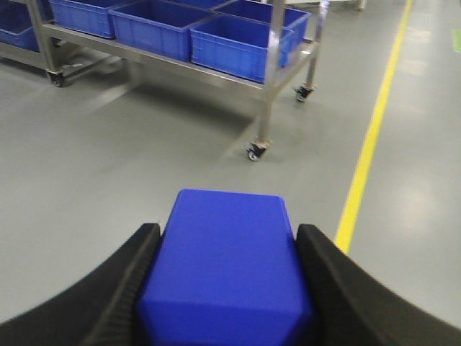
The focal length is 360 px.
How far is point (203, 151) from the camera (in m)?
1.840
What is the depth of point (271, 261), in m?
0.125
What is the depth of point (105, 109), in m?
2.097
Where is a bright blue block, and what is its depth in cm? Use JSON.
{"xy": [225, 284], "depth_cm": 10.8}
